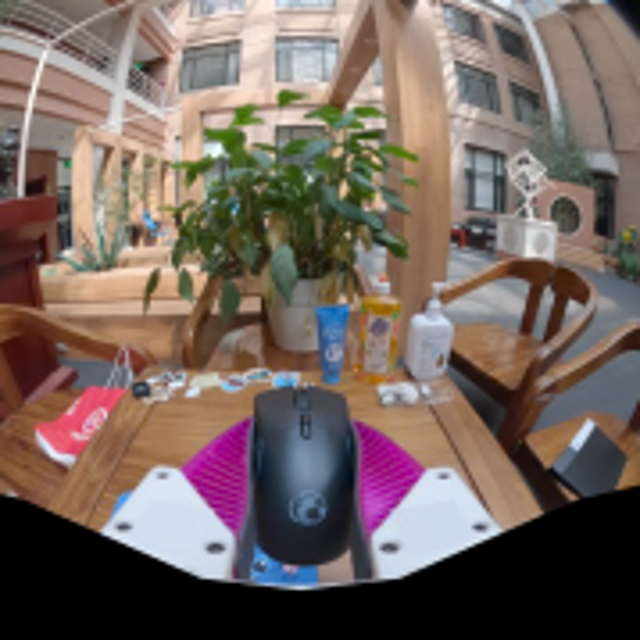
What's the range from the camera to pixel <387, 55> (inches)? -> about 52.4 inches
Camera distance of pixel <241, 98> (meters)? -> about 3.780 meters
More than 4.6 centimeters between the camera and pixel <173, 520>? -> yes
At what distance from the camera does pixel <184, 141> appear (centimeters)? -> about 393.7 centimeters
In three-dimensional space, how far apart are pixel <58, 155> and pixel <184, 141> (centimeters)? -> about 342.3 centimeters
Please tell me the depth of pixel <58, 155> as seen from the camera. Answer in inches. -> about 158.2 inches
